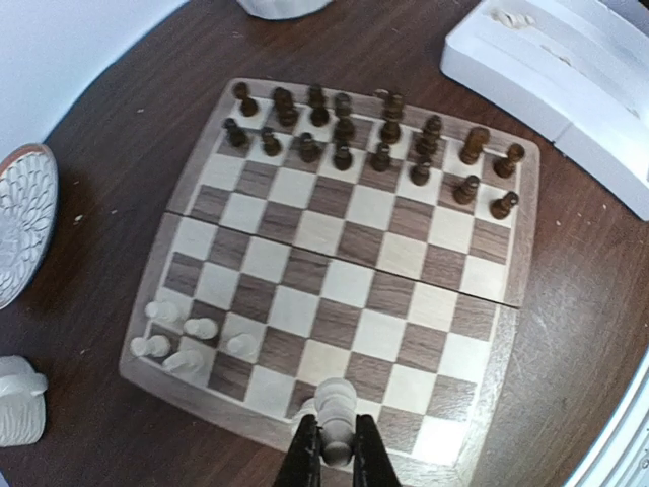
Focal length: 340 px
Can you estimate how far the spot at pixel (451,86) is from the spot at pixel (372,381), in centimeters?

27.6

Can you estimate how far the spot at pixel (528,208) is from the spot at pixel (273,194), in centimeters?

19.9

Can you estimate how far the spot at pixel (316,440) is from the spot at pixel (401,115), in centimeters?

21.2

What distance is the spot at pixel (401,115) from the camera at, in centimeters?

22.5

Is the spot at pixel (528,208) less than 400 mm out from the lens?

yes

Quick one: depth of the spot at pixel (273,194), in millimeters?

254

